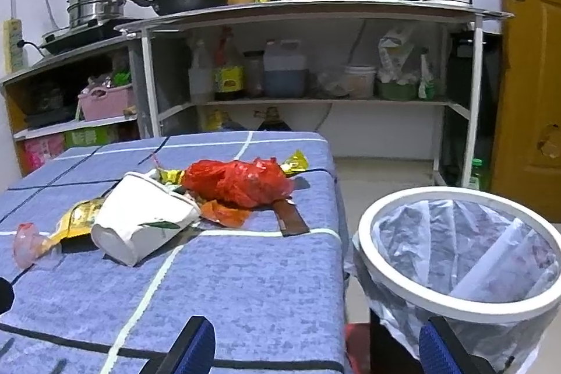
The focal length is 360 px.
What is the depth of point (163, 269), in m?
0.284
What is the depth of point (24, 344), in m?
0.194
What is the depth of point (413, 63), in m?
1.145
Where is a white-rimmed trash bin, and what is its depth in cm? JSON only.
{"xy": [469, 257], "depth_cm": 45.5}
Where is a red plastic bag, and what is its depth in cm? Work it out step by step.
Position in the image: (240, 184)
Edge pixels: (184, 186), (293, 181)
Apparent size = √((293 - 184)² + (186 - 181)²) = 109 px
Actual size ≈ 11.7 cm
Depth = focal length × actual size / apparent size = 360 × 11.7 / 109 = 38.6 cm
